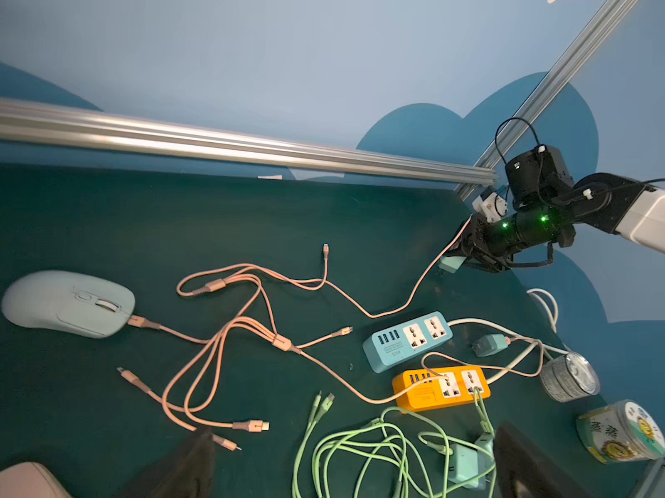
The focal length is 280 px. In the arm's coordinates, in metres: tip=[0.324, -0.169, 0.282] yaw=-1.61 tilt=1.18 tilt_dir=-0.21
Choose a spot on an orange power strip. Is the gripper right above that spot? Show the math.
Orange power strip: at (440, 393)
Where the gripper would land: (253, 481)
Gap right in the picture ≈ 0.233 m
Gap up in the picture ≈ 0.099 m
Picture right, in the arm's axes = (cos(yaw), sin(yaw)) = (cos(-1.61), sin(-1.61)) = (-0.039, -0.999)
Picture up, in the arm's axes = (-sin(yaw), cos(yaw)) = (0.999, -0.039)
Move = gap right × picture right + gap up × picture up = 0.233 × (-0.039, -0.999) + 0.099 × (0.999, -0.039) = (0.090, -0.237) m
Goal = tip + move = (0.324, -0.169) + (0.090, -0.237) = (0.414, -0.406) m
Distance to move = √(0.090² + (-0.237)²) = 0.254 m
Lined up (within 0.02 m)? 0.254 ≥ 0.02, so no
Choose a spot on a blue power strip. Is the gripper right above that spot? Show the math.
Blue power strip: at (415, 336)
Where the gripper would land: (253, 481)
Gap right in the picture ≈ 0.201 m
Gap up in the picture ≈ 0.174 m
Picture right, in the arm's axes = (cos(yaw), sin(yaw)) = (cos(-1.61), sin(-1.61)) = (-0.039, -0.999)
Picture up, in the arm's axes = (-sin(yaw), cos(yaw)) = (0.999, -0.039)
Move = gap right × picture right + gap up × picture up = 0.201 × (-0.039, -0.999) + 0.174 × (0.999, -0.039) = (0.166, -0.208) m
Goal = tip + move = (0.324, -0.169) + (0.166, -0.208) = (0.490, -0.377) m
Distance to move = √(0.166² + (-0.208)²) = 0.266 m
Lined up (within 0.02 m)? 0.266 ≥ 0.02, so no
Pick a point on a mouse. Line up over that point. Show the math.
Mouse: at (66, 301)
Where the gripper would land: (253, 481)
Gap right in the picture ≈ -0.214 m
Gap up in the picture ≈ 0.131 m
Picture right, in the arm's axes = (cos(yaw), sin(yaw)) = (cos(-1.61), sin(-1.61)) = (-0.039, -0.999)
Picture up, in the arm's axes = (-sin(yaw), cos(yaw)) = (0.999, -0.039)
Move = gap right × picture right + gap up × picture up = -0.214 × (-0.039, -0.999) + 0.131 × (0.999, -0.039) = (0.139, 0.209) m
Goal = tip + move = (0.324, -0.169) + (0.139, 0.209) = (0.463, 0.040) m
Distance to move = √(0.139² + 0.209²) = 0.251 m
Lined up already (within 0.02 m)? 0.251 ≥ 0.02, so no
